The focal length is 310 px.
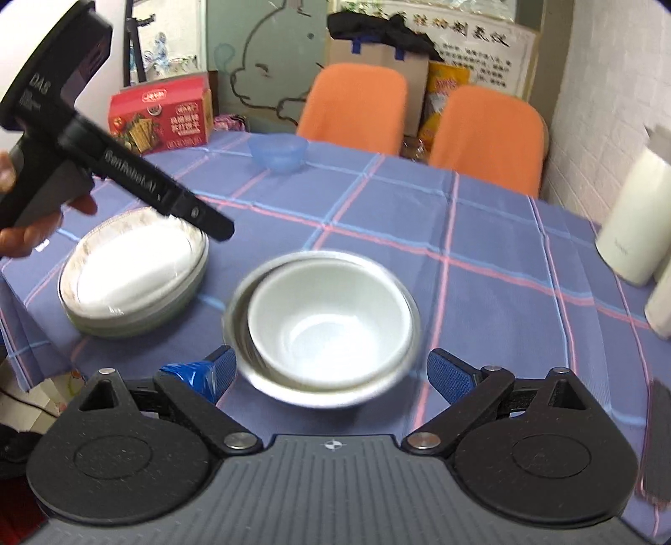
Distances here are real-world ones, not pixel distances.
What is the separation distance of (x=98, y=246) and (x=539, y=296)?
0.51 m

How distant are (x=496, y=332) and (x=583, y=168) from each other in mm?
882

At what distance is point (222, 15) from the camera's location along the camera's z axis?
1.23 meters

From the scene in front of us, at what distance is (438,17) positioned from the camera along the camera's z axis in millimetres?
948

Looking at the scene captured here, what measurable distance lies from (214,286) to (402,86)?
2.827ft

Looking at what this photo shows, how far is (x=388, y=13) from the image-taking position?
3.318 ft

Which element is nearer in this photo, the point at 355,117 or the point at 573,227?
the point at 573,227

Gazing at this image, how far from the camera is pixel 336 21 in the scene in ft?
3.24

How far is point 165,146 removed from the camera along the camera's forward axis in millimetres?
557

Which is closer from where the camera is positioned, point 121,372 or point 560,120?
point 121,372

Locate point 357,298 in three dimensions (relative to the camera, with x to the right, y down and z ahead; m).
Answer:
(0.018, 0.020, 0.244)

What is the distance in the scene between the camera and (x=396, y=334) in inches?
8.32

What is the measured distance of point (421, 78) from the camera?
1.02 m

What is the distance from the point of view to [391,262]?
0.33m

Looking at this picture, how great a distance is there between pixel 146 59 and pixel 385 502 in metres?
2.55

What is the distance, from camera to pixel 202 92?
516mm

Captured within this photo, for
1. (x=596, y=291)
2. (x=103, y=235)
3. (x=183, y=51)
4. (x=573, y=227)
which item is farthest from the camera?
(x=183, y=51)

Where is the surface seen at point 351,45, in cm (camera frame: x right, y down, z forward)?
(6.6, -91.8, 101.6)

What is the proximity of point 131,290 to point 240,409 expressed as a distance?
164mm

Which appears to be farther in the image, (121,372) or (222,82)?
(222,82)

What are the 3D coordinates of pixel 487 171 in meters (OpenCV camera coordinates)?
(0.482, -0.321, 0.865)

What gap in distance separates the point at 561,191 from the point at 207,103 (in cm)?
114.9

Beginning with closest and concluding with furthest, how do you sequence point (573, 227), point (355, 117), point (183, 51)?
point (573, 227)
point (355, 117)
point (183, 51)
